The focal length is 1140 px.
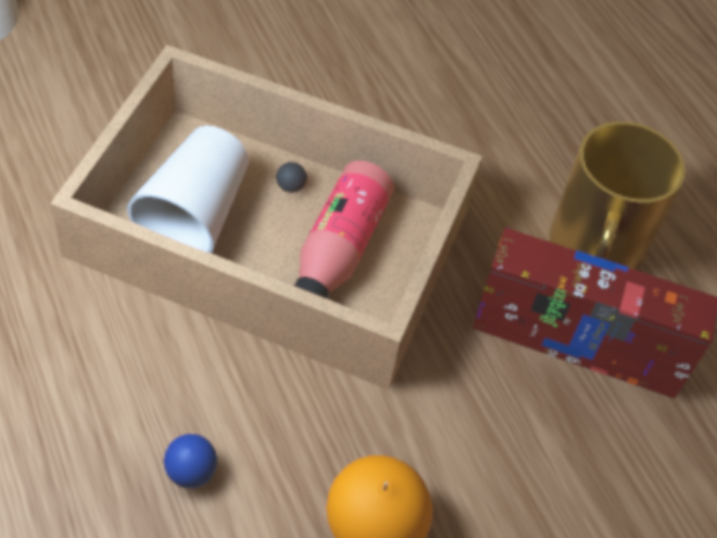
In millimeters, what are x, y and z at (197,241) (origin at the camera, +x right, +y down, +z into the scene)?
(-138, -24, 970)

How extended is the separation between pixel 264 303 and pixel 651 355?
302 mm

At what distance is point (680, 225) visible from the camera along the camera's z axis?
41.00 inches

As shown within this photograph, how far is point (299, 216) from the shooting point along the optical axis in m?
1.005

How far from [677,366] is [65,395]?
1.559 feet

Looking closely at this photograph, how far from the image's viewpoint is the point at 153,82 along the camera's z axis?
0.984 meters

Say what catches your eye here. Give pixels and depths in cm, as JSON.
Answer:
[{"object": "bottle", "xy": [343, 228], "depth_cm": 94.4}, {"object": "box", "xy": [595, 312], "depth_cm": 88.5}, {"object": "ball", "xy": [291, 177], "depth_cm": 99.8}]

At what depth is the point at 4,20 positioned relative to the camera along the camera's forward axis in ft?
3.564

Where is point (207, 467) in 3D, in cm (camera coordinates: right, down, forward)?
(-11.0, 14.4, 83.6)

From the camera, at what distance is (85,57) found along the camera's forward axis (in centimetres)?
109.5

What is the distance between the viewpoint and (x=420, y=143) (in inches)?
38.20

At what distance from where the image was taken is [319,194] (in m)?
1.021

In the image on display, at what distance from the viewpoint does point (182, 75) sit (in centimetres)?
101.8
